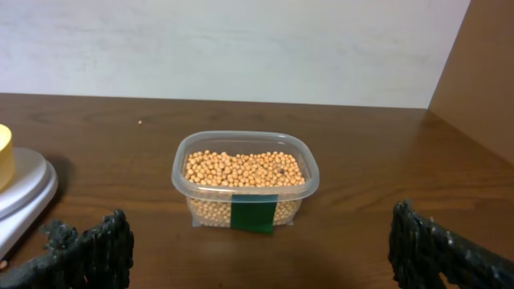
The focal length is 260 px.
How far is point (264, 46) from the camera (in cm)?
55.9
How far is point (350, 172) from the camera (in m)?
0.408
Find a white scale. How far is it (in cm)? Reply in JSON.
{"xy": [27, 193], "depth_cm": 27.2}
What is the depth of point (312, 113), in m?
0.587
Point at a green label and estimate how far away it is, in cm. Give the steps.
Location: (252, 215)
Endpoints: (232, 211), (274, 214)
Size in pixels = sqrt((274 - 232)^2 + (214 - 211)^2) = 42 px
Physical size: about 4.4 cm
Depth = focal length * physical size / size in pixels = 260 * 4.4 / 42 = 27.2 cm
